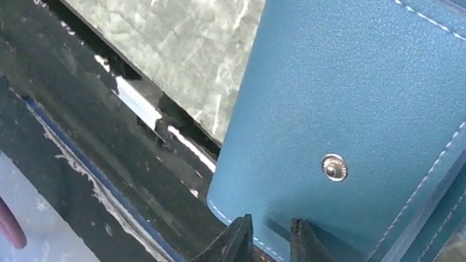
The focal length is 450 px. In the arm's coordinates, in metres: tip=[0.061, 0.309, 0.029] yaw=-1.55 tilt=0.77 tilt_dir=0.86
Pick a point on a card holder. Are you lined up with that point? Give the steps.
Card holder: pixel (392, 69)
Going straight down, the gripper lands at: (276, 222)
Offset right in the image ≈ 0.039 m
Offset up in the image ≈ 0.056 m
Image right, in the arm's axes = (cos(yaw), sin(yaw)) = (cos(-1.55), sin(-1.55)) = (0.021, -1.000)
Image up, in the arm's axes = (-sin(yaw), cos(yaw)) = (1.000, 0.021)
Move = offset right * image right + offset up * image up = 0.039 * (0.021, -1.000) + 0.056 * (1.000, 0.021) = (0.057, -0.038) m
Target = tip + move = (0.061, 0.309) + (0.057, -0.038) = (0.118, 0.271) m
Distance to move = sqrt(0.057^2 + (-0.038)^2) = 0.069 m
Lined up (within 0.02 m)? 0.069 >= 0.02, so no
